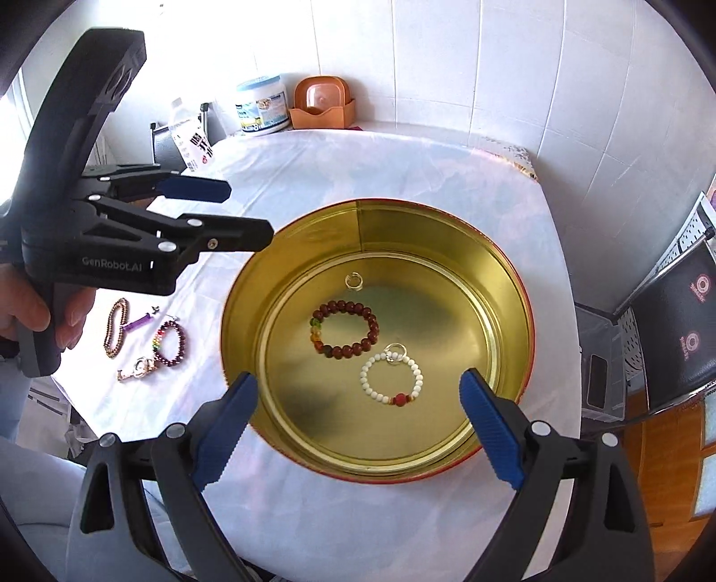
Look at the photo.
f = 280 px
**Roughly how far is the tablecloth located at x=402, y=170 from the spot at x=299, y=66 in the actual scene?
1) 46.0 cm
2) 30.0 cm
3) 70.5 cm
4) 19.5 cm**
1

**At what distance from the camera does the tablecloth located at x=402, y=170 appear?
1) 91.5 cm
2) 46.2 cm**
2

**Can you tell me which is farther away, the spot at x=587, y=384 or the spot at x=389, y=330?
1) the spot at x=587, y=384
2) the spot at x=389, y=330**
1

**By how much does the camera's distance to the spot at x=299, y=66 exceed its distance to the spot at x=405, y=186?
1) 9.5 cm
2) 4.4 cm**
1

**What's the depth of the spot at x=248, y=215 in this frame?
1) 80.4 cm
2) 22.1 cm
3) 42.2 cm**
3

